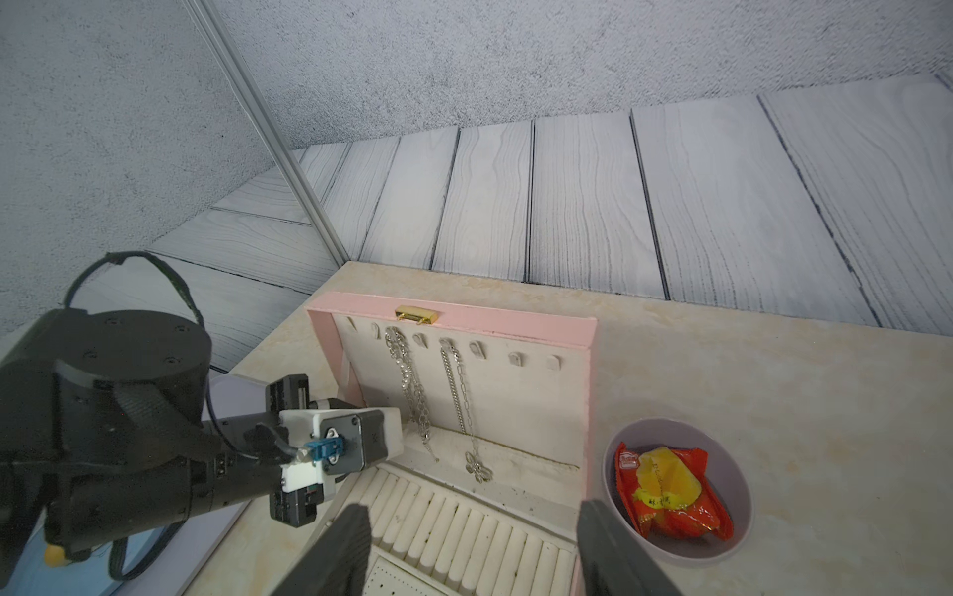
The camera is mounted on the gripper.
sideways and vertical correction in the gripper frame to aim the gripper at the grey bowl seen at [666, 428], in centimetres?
18.6 cm right, 14.6 cm down
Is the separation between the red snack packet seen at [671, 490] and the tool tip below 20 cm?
No
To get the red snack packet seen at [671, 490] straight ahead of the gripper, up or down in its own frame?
Down
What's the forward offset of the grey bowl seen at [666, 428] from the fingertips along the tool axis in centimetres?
~18.2 cm
